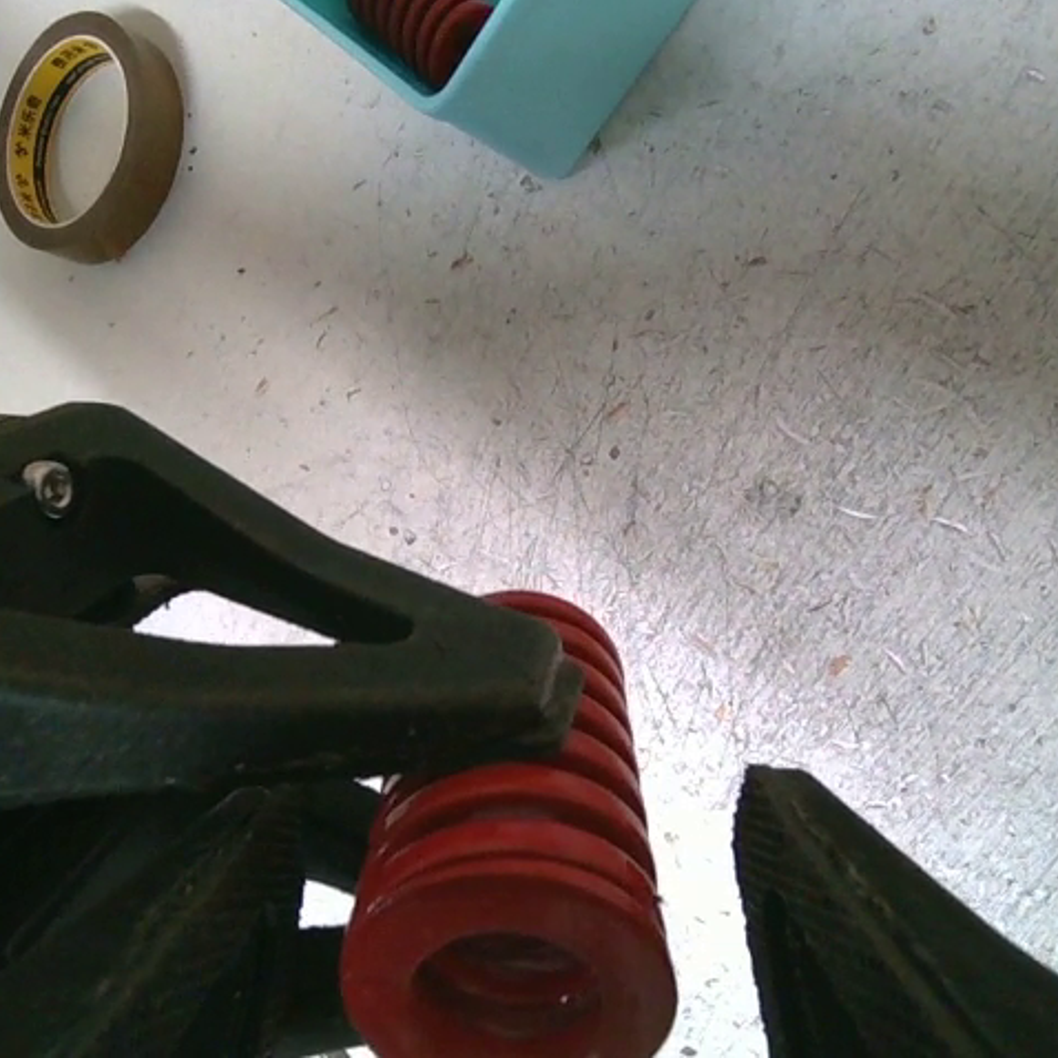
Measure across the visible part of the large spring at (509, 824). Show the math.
True size: about 2.5 cm
Endpoints: (375, 824), (645, 824)
Apparent size = 645 - 375 = 270 px
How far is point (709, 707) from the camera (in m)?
0.239
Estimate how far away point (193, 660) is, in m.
0.075
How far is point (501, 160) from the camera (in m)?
0.276
